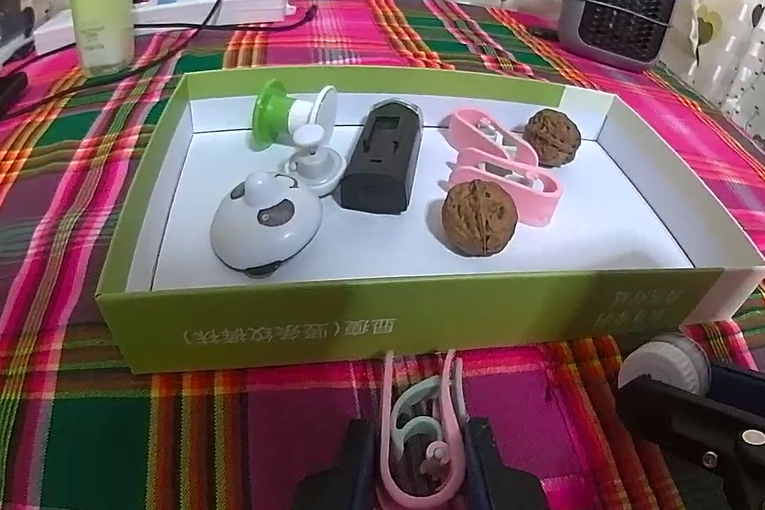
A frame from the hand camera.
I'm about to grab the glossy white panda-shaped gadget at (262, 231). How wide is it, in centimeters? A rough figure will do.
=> 4
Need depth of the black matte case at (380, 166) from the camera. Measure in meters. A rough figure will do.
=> 0.18
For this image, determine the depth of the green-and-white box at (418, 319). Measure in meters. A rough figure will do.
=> 0.13
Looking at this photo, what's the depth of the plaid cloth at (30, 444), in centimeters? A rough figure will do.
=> 11
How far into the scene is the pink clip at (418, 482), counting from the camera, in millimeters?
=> 119
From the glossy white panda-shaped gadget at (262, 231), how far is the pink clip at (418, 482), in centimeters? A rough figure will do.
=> 9
